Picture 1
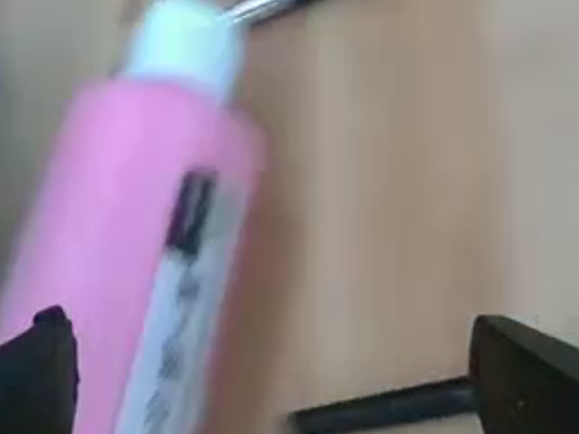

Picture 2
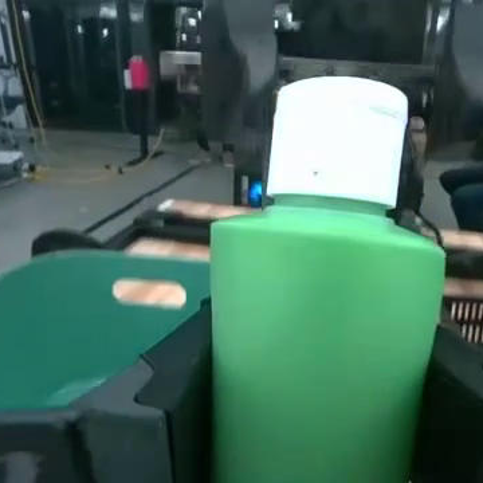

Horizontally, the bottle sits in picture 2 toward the right.
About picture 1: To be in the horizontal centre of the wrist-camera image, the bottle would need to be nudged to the right.
